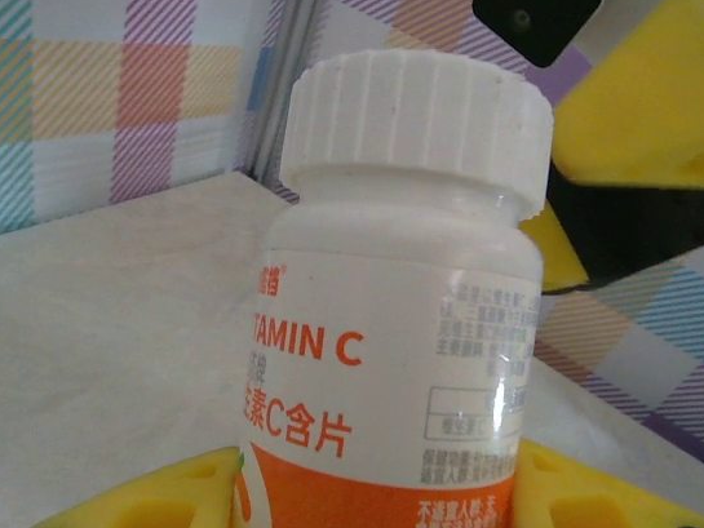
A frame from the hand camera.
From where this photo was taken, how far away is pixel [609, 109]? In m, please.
0.100
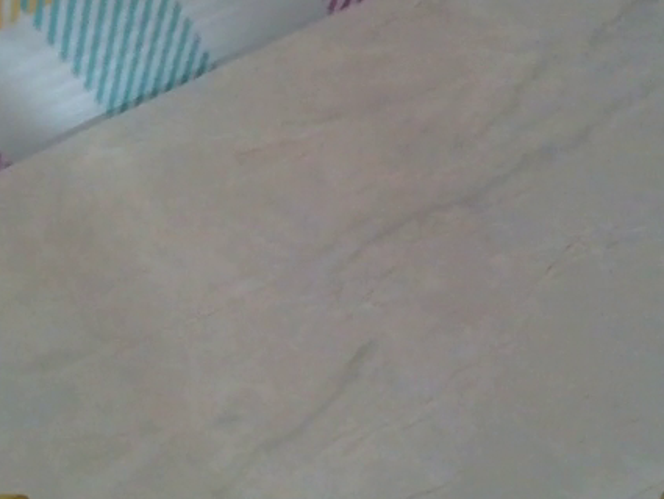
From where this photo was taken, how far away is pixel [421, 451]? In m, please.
0.239
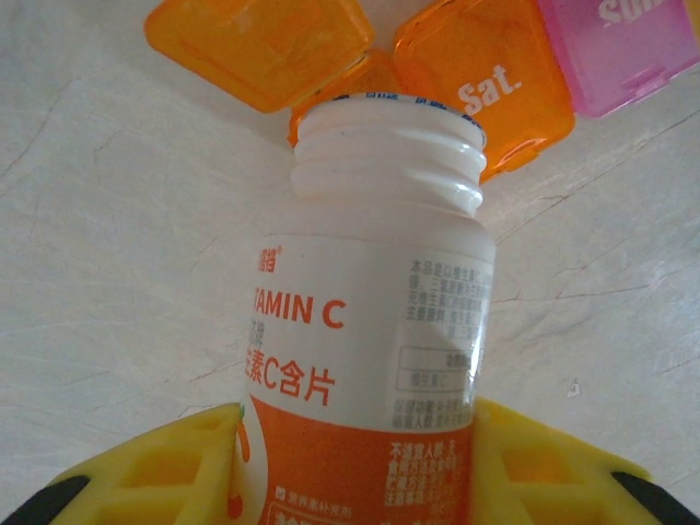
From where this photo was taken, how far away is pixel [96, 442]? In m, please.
0.202
